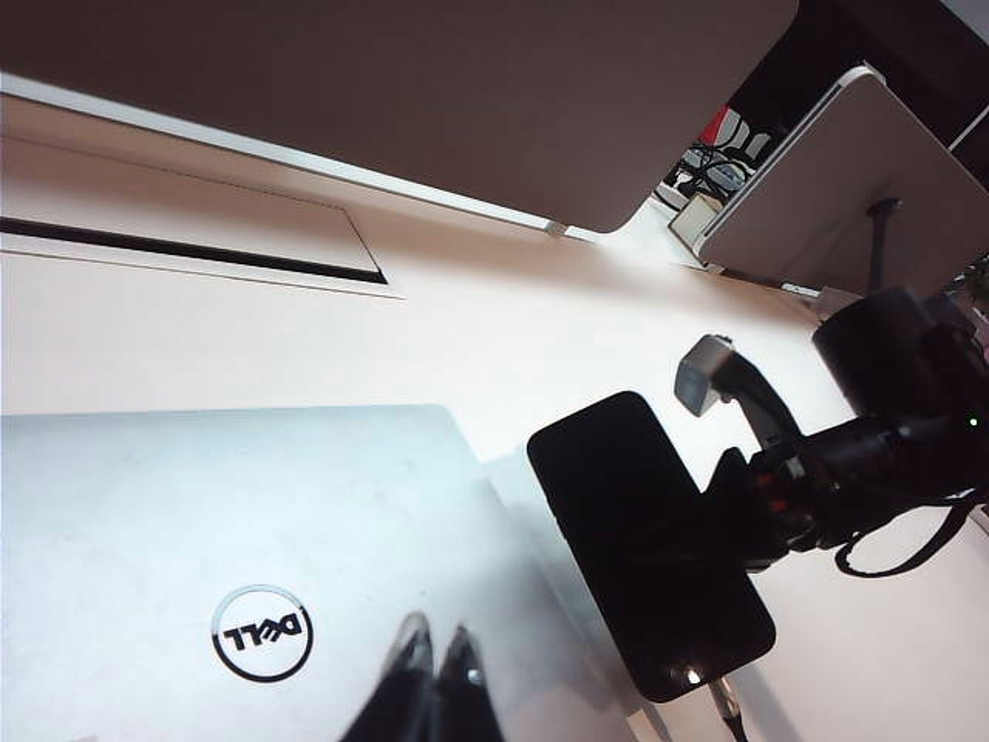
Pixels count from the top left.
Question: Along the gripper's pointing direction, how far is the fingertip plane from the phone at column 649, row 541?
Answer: 22.3 cm ahead.

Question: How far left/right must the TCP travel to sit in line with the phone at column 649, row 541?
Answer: Roughly 8.4 cm right for the phone at column 649, row 541.

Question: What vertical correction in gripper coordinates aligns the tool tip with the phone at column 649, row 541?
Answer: Go 18.4 cm down.

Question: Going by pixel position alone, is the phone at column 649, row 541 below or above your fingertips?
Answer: The phone at column 649, row 541 appears above the fingertips in the 2D image.

